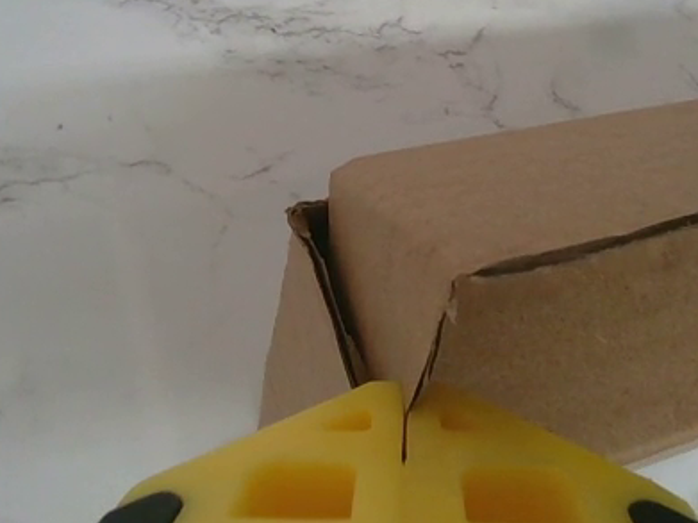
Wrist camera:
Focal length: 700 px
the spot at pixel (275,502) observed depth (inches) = 3
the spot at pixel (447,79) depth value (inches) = 12
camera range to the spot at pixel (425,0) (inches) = 13
